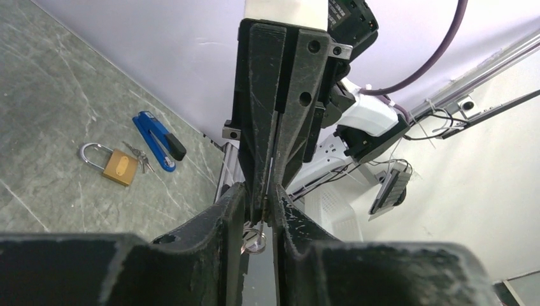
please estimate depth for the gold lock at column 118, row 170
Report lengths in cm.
The gold lock at column 118, row 170 sits about 51 cm away.

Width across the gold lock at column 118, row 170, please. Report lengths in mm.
Around 48 mm, I'd say.

